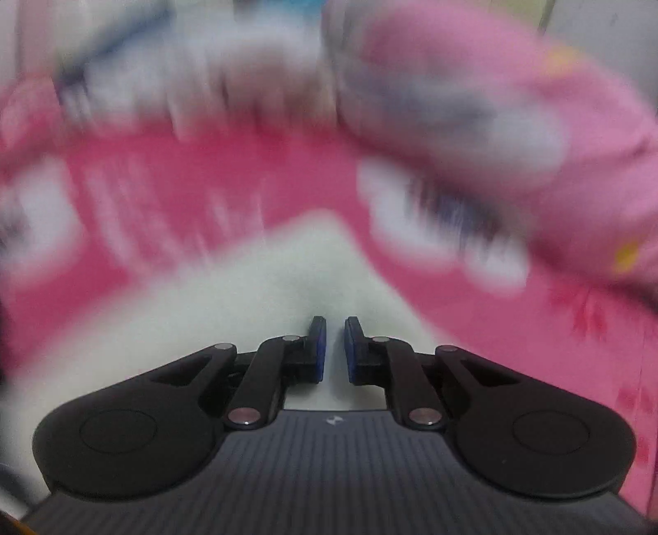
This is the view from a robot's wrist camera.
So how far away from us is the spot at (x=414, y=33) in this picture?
12.8 in

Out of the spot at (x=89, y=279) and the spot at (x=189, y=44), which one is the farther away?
The spot at (x=189, y=44)

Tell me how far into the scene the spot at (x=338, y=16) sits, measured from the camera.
16.2 in

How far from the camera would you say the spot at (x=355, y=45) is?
16.0 in

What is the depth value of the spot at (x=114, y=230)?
8.8 in

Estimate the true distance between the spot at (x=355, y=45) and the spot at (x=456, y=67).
7.2 in

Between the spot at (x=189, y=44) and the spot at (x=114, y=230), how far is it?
13.6 in

